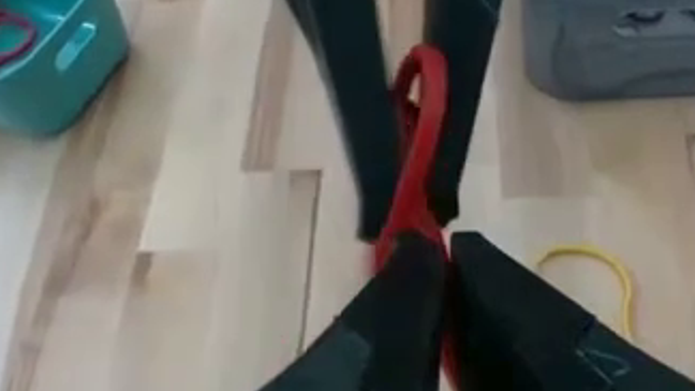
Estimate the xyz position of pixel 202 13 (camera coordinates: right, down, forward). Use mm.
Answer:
(-88, -111, 422)

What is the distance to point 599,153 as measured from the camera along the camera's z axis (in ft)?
1.072

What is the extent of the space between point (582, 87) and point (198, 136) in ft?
0.656

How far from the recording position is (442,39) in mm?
111

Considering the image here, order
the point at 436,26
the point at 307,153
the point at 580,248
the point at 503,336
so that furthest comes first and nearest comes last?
the point at 307,153, the point at 580,248, the point at 436,26, the point at 503,336

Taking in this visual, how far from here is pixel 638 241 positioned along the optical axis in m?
0.301

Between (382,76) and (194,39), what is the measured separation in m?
0.325

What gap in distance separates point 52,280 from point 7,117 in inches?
3.64

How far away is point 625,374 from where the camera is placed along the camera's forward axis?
0.063m

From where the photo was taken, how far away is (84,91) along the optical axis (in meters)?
0.386

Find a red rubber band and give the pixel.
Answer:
[419,121]

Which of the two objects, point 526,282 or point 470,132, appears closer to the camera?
point 526,282

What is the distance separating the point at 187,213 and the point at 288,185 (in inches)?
2.03

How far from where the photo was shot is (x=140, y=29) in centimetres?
42.5

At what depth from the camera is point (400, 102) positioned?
116 millimetres

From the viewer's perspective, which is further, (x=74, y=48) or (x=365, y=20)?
(x=74, y=48)

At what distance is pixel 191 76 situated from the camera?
39.7 cm

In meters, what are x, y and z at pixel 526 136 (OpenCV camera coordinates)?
(0.089, -0.029, 0.339)
